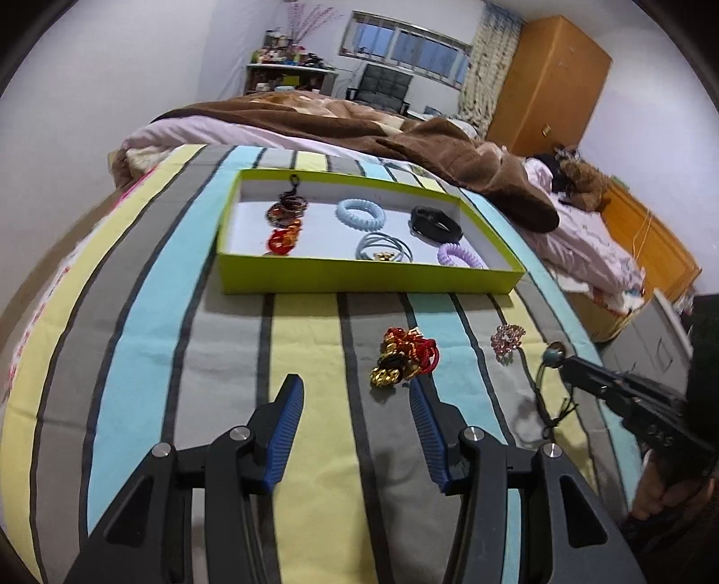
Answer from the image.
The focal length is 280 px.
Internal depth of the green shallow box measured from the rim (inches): 1.2 inches
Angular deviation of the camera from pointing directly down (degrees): 47°
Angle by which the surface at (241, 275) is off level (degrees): 90°
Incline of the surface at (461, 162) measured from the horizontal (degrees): 36°
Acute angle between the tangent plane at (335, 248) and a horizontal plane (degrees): 1°
